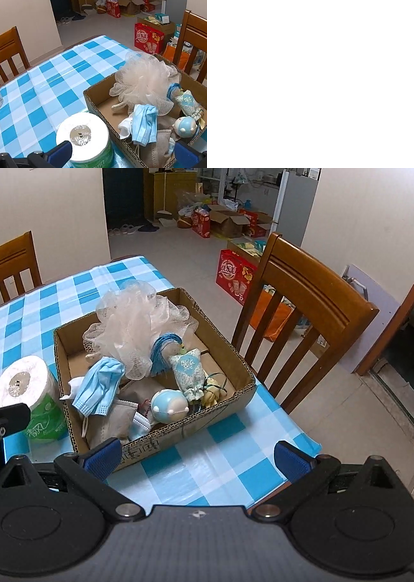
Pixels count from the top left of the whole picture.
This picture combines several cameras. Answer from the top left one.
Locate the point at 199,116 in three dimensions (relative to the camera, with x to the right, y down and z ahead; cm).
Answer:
(21.6, 6.9, 31.0)

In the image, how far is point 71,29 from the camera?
2.855 m

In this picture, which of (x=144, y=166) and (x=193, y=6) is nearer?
(x=144, y=166)

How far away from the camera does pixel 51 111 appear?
459mm

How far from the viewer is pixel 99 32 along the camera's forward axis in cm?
257.8

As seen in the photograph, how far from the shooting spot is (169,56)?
64.13 inches

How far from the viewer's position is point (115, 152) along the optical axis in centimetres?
33.9

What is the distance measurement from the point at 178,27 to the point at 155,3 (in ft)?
6.913

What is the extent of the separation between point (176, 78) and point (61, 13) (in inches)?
156.42

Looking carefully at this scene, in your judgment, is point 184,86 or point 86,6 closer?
point 184,86

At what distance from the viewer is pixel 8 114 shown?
1.562 feet

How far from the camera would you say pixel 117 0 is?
9.694 ft

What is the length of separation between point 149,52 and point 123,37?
61.9 centimetres

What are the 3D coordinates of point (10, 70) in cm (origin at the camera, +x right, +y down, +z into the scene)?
(-127.8, -21.4, 193.0)

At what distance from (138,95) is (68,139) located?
0.168 m

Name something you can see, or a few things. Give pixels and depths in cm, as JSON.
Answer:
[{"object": "cardboard box", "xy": [101, 97], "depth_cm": 42.9}, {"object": "toilet paper roll", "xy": [84, 140], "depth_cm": 26.5}]

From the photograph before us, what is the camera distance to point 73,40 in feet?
8.131

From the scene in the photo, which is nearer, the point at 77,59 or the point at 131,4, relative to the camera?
the point at 77,59
